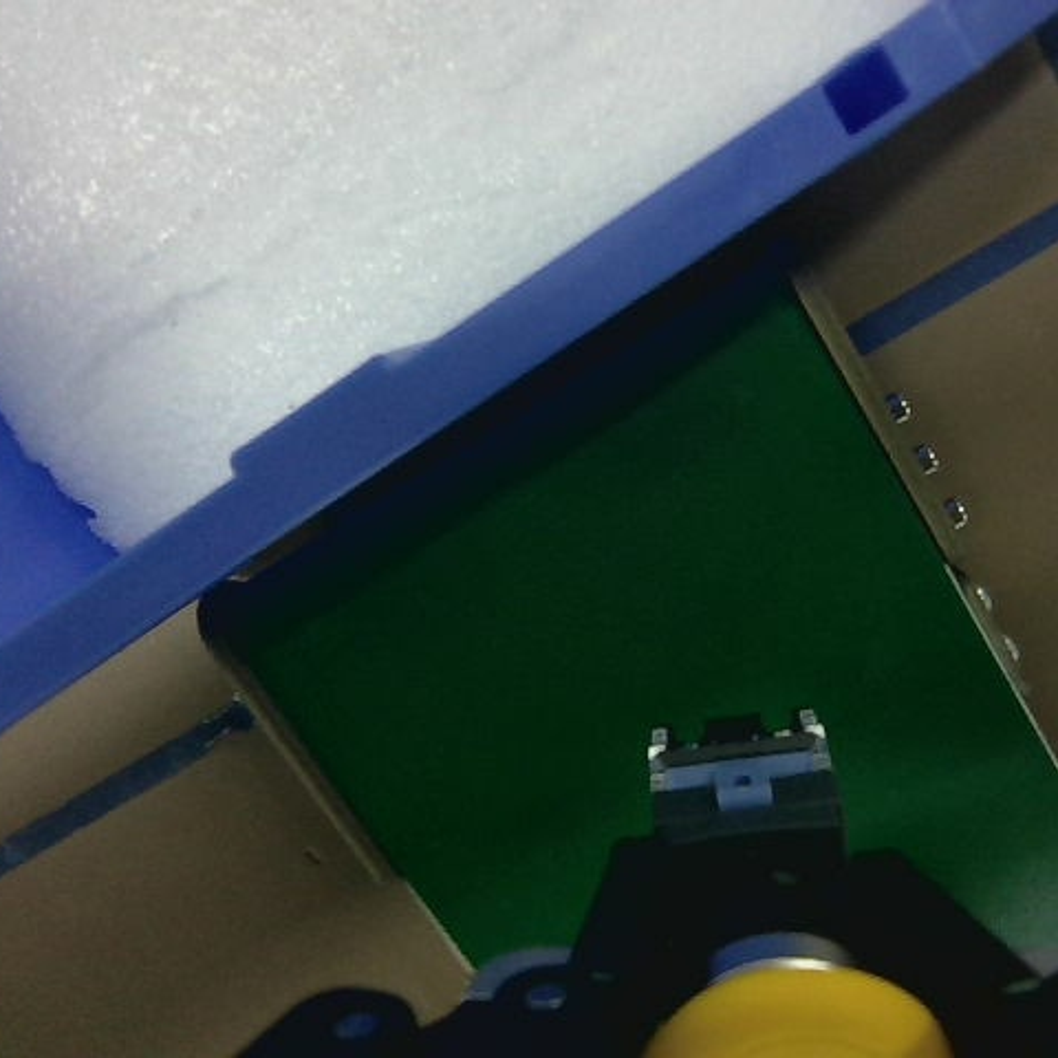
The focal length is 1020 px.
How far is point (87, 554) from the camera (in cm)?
26.7
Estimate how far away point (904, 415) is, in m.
0.262
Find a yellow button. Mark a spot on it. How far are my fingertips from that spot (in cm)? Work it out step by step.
Where the fingertips would meet: at (757, 898), depth ≈ 16.0 cm
Yellow button: at (763, 1012), depth ≈ 11.2 cm
Ahead = object depth - fingertip depth = 11.2 - 16.0 = -4.8 cm
Right of the fingertips ≈ -0.3 cm
Down from the fingertips ≈ -0.5 cm
Distance = sqrt(ahead^2 + right^2 + down^2) = sqrt((-4.8)^2 + (-0.3)^2 + (-0.5)^2) = 4.8 cm
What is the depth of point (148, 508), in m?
0.270
